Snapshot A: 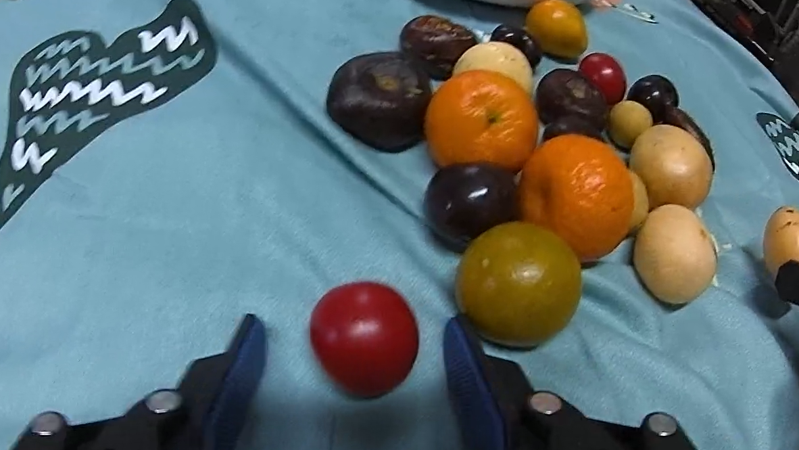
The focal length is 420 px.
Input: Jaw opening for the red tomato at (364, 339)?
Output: 28 millimeters
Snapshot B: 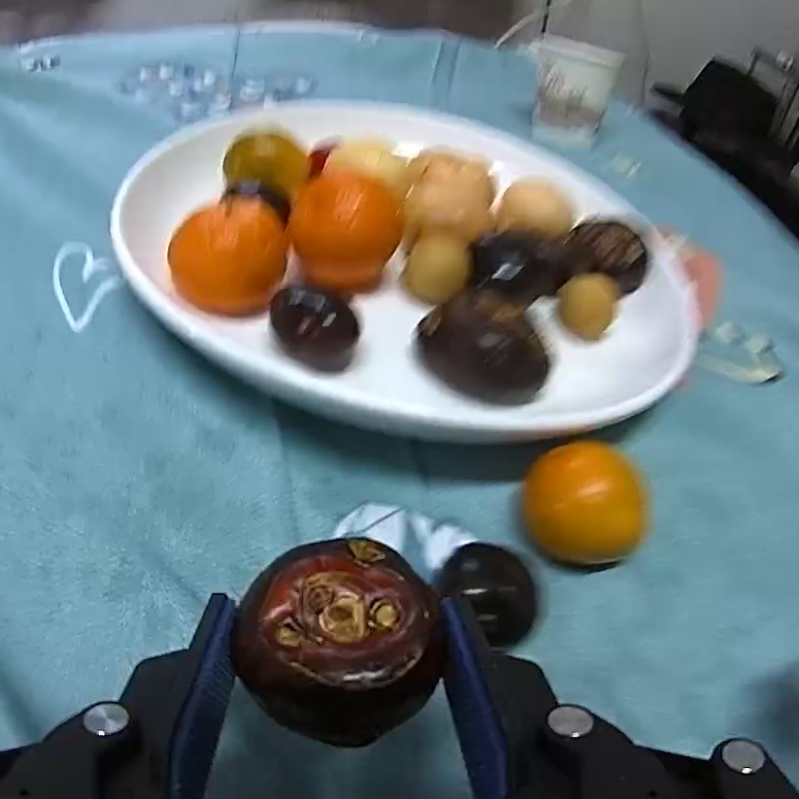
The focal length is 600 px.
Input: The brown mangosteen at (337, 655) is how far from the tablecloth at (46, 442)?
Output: 130 millimeters
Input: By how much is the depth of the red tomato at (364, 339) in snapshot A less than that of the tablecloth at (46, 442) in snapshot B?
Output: 79 millimeters
